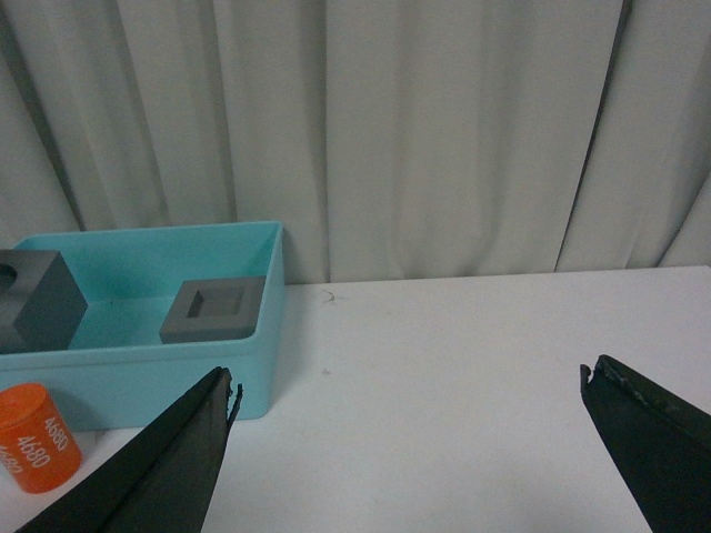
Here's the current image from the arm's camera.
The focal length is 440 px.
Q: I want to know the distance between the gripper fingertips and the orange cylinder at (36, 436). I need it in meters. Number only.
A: 0.357
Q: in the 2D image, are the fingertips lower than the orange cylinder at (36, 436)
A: no
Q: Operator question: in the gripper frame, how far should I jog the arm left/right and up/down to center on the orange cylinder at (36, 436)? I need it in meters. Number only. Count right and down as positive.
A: (-0.252, 0.205)
